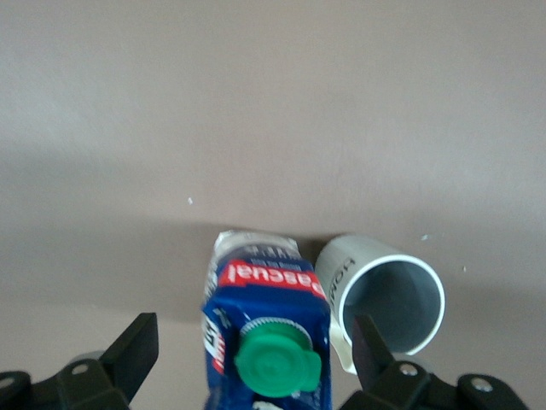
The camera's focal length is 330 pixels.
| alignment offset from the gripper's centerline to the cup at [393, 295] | right by 11.3 centimetres, down by 2.4 centimetres |
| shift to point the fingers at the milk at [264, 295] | right by 0.4 centimetres, up by 1.7 centimetres |
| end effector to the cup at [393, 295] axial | 12.2 centimetres |
